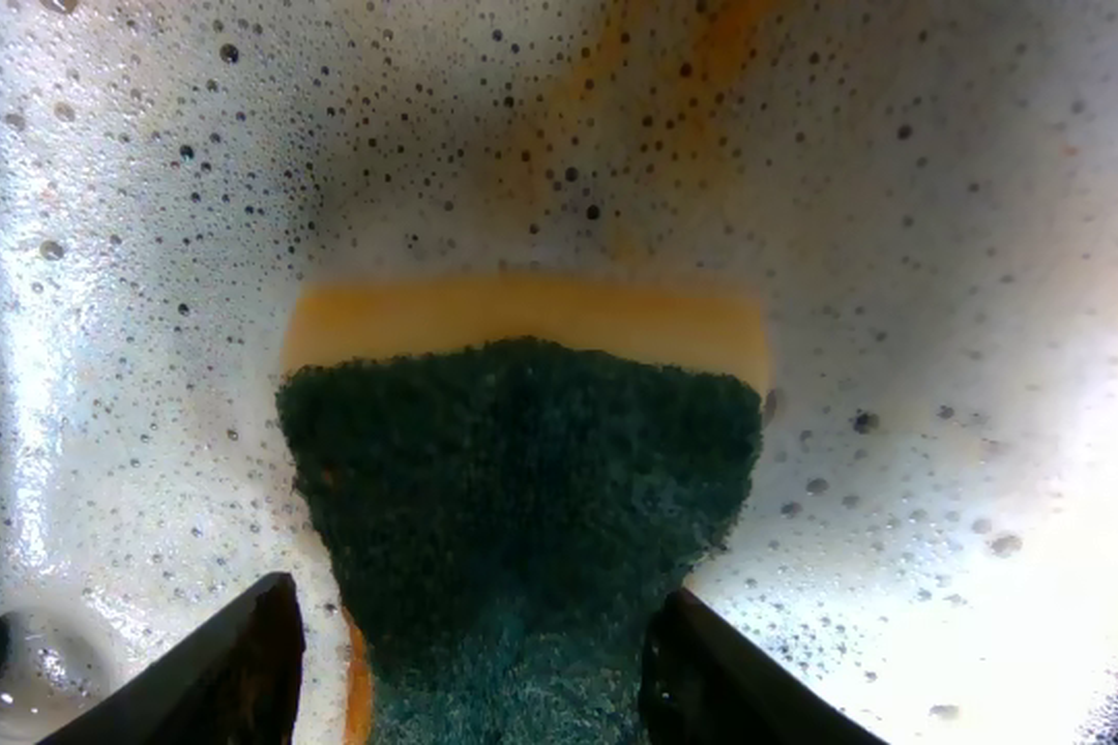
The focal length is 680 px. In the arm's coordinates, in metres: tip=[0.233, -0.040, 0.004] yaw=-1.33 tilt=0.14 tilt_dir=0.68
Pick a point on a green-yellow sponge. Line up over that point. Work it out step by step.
Green-yellow sponge: at (522, 477)
Spot straight below the gripper: (460, 611)
Error right in the image ~ 0.007 m
Error up in the image ~ 0.026 m
Image right, in the arm's axes = (cos(yaw), sin(yaw)) = (cos(-1.33), sin(-1.33)) = (0.238, -0.971)
Image up, in the arm's axes = (-sin(yaw), cos(yaw)) = (0.971, 0.238)
Move = error right * image right + error up * image up = 0.007 * (0.238, -0.971) + 0.026 * (0.971, 0.238) = (0.027, -0.001) m
Goal = tip + move = (0.233, -0.040) + (0.027, -0.001) = (0.260, -0.041) m
Distance to move = sqrt(0.027**2 + (-0.001)**2) = 0.027 m
Lined up already (within 0.02 m)? 0.027 >= 0.02, so no
